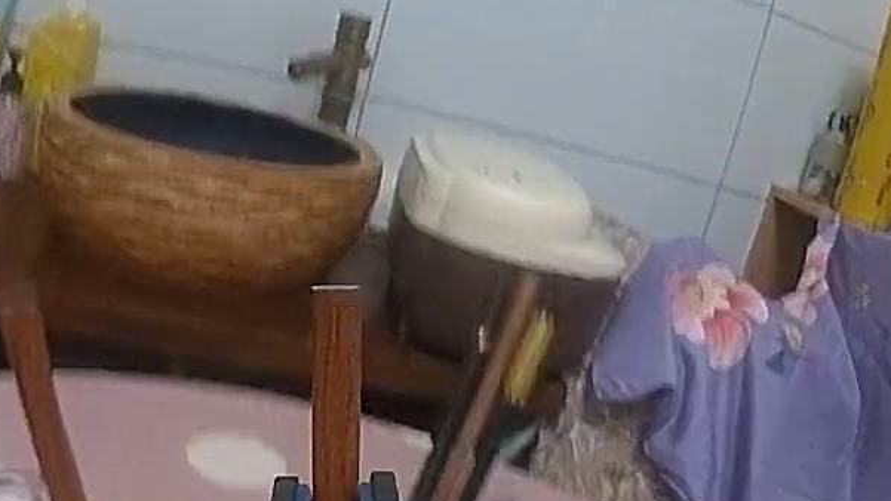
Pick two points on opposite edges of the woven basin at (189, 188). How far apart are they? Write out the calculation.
Real size ≈ 34.4 cm
Opposite edges: (42, 159), (364, 227)
Apparent size = √((364 - 42)² + (227 - 159)²) = 329 px
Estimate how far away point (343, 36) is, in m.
1.149
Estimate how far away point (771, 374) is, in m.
0.910
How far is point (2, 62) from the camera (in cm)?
111.0
